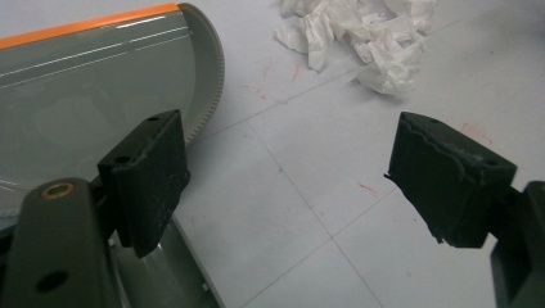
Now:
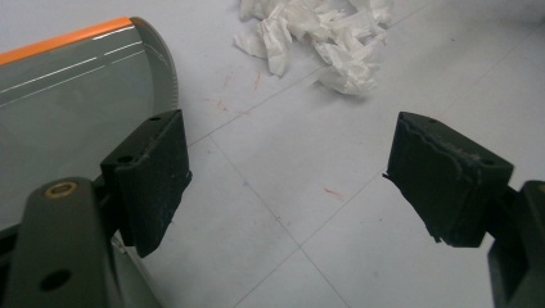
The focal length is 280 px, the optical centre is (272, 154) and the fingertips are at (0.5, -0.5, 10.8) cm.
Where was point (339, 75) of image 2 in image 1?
[380, 73]
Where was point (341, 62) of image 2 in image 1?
[382, 60]
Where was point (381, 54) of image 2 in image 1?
[419, 59]
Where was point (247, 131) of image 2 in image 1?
[284, 120]
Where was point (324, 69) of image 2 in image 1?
[362, 68]
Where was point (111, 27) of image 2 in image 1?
[153, 13]
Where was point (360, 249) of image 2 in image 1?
[393, 246]
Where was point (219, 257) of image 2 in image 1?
[251, 239]
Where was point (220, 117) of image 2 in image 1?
[258, 104]
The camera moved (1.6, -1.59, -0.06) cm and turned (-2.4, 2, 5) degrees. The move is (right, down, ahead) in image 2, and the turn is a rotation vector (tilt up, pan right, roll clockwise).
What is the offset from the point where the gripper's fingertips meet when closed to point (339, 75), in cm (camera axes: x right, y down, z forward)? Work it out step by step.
Same point in image 1: (380, 73)
Lens distortion: small
Corrected for the turn = (380, 73) rotated by (2.4, -2, -5) degrees = (362, 52)
Shift in x = 362 − 339 = 23 px
Pixels from centre = 362 − 272 = 90 px
Depth = (focal length × move right − pixels from centre × move ahead) / shift = (280 × 1.6 − 90 × (-0.06)) / 23 = (448 − (-5.4)) / 23 = 453.4 / 23 = 19.7 cm
Right of the camera = (x − centre x) × depth / focal length = (339 − 272) × 19.7 / 280 = 4.7 cm
Down from the camera = (y − centre y) × depth / focal length = (75 − 154) × 19.7 / 280 = -5.6 cm
From the fingertips = (right, down, depth) − fingertips = (4.7, -5.6, 19.7) − (0.5, -0.5, 10.8) = (4.2, -5.1, 8.9) cm
Would the fingertips close on that exact spot? no
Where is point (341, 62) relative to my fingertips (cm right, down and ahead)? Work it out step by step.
Same point in image 1: (382, 60)
Lens distortion: small
Corrected for the turn = (382, 60) rotated by (2.4, -2, -5) degrees = (363, 39)
Shift in y = 39 − 62 = -23 px
Pixels from centre = 39 − 154 = -115 px
Depth = (focal length × move down − pixels from centre × move ahead) / shift = (280 × (-1.59) − (-115) × (-0.06)) / (-23) = (-445.2 − 6.9) / (-23) = -452.1 / (-23) = 19.7 cm
Right of the camera = (x − centre x) × depth / focal length = (341 − 272) × 19.7 / 280 = 4.9 cm
Down from the camera = (y − centre y) × depth / focal length = (62 − 154) × 19.7 / 280 = -6.5 cm
From the fingertips = (right, down, depth) − fingertips = (4.9, -6.5, 19.7) − (0.5, -0.5, 10.8) = (4.4, -6.0, 8.9) cm
Would the fingertips close on that exact spot? no
